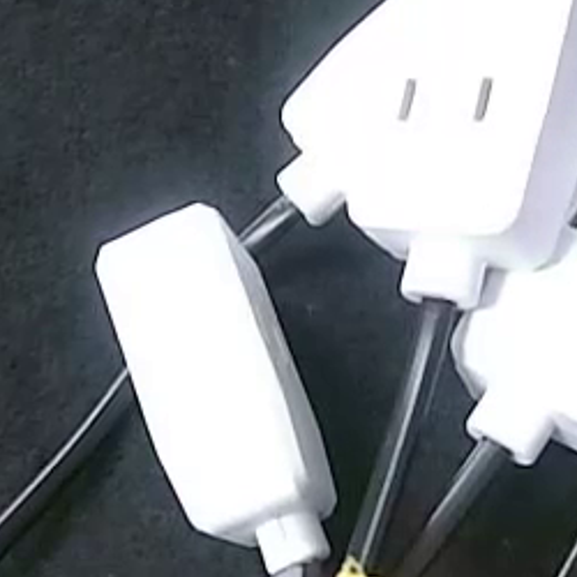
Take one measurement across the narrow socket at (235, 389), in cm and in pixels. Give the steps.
Physical size ≈ 2.6 cm
Edges: (143, 423), (296, 367)
Size in pixels = √((296 - 143)² + (423 - 367)²) = 163 px
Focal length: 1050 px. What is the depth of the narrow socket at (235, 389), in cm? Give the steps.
Distance from the camera = focal length × physical size / size in pixels = 1050 × 2.6 / 163 = 16.7 cm
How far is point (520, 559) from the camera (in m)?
0.166
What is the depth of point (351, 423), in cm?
18.0
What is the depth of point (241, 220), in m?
0.201
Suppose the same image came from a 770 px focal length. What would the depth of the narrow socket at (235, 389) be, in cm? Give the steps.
Distance from the camera = focal length × physical size / size in pixels = 770 × 2.6 / 163 = 12.3 cm
